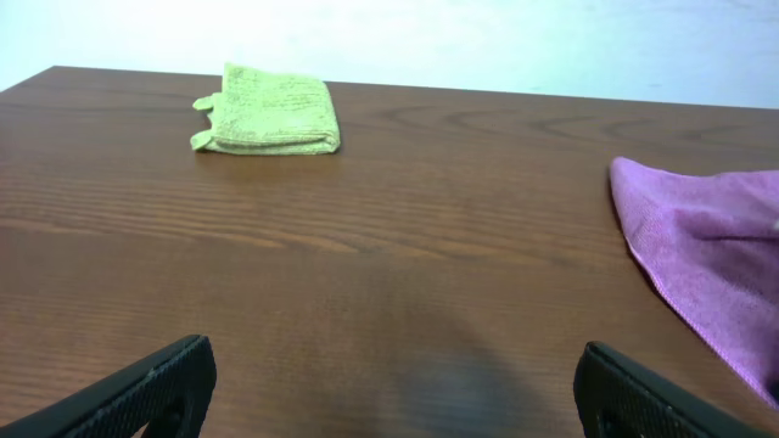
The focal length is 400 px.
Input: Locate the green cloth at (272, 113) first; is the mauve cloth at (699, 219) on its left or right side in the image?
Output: right
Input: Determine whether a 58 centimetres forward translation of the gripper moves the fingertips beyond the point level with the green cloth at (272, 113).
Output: yes
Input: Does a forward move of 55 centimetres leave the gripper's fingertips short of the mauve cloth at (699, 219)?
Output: no
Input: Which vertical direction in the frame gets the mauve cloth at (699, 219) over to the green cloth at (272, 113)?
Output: up
